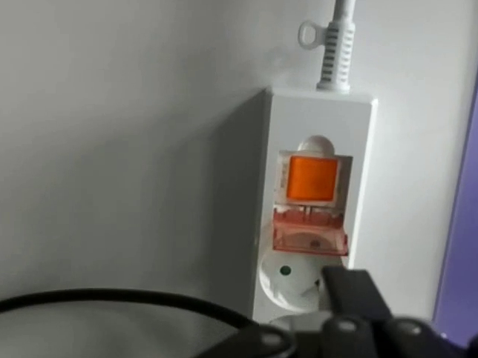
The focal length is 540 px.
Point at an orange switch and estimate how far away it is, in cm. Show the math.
Position in the image: (311, 176)
Opposite edges: (287, 177), (336, 181)
Span in the image = sqrt((336 - 287)**2 + (181 - 177)**2) = 49 px
Actual span ~ 2.2 cm
Depth = focal length * actual span / span in the image = 540 * 2.2 / 49 = 24.2 cm
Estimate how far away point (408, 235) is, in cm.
29.4
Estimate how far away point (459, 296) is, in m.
0.305
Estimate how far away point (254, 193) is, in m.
0.293
